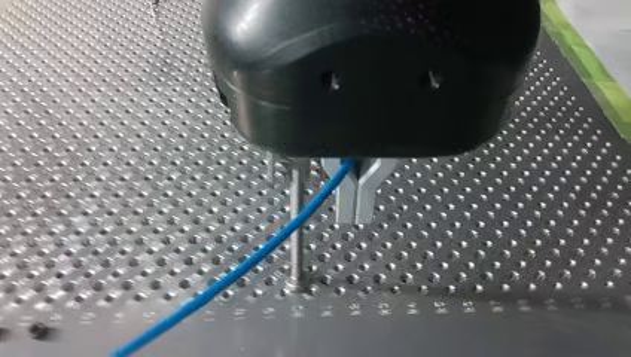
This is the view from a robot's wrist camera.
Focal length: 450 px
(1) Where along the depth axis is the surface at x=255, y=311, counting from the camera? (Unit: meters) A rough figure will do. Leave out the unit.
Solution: 0.31
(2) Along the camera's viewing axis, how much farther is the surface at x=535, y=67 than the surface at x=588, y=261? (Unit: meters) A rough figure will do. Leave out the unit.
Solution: 0.20
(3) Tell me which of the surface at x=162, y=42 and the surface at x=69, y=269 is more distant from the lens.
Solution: surface at x=162, y=42
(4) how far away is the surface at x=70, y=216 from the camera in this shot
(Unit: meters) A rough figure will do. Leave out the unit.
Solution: 0.37
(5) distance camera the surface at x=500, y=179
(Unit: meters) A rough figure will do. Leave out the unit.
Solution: 0.41
